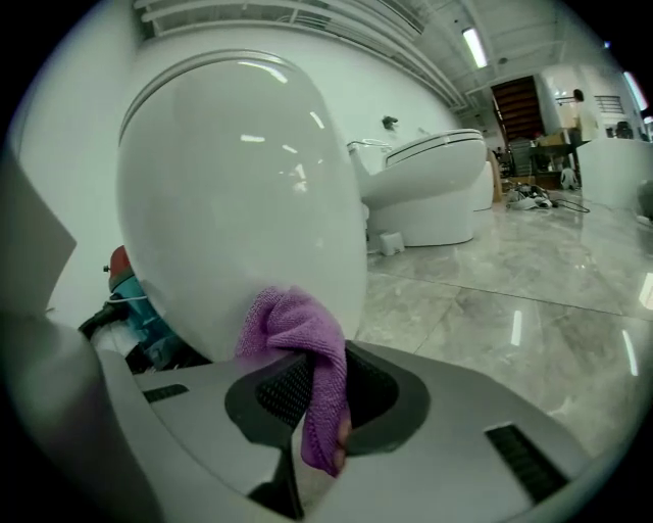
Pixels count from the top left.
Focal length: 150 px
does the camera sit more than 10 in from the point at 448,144 yes
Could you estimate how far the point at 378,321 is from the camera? 31.0 cm
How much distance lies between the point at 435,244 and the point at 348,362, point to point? 73.7 cm
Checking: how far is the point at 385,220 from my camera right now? 80.5 cm
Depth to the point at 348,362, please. 8.7 cm
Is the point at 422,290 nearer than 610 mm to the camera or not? yes
